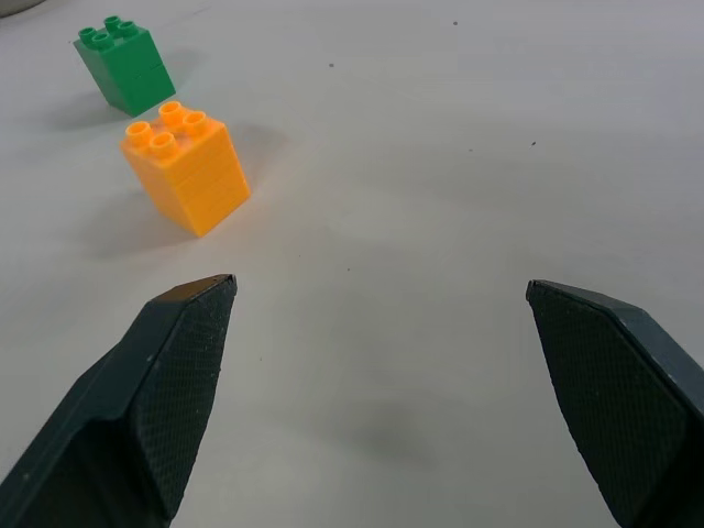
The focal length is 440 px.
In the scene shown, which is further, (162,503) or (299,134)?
(299,134)

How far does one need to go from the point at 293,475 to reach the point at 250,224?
0.102m

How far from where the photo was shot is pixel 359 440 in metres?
0.115

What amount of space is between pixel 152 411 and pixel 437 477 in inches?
2.77

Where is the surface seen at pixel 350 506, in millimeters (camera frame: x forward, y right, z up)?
(104, 0, -58)

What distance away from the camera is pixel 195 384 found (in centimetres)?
7.5

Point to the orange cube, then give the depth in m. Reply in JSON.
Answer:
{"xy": [185, 165], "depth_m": 0.160}

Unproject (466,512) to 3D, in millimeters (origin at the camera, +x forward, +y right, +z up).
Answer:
(92, 24, -53)

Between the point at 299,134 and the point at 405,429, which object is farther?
the point at 299,134

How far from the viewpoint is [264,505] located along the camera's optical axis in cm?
10.4

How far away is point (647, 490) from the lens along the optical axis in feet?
0.204

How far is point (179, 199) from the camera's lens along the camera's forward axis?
16.5 cm

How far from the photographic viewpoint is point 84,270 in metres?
0.173

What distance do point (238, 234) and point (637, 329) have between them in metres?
0.142

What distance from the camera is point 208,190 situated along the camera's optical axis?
17.2 centimetres

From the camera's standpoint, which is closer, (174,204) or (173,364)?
(173,364)

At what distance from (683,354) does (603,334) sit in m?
0.011

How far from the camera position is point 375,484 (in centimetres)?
10.6
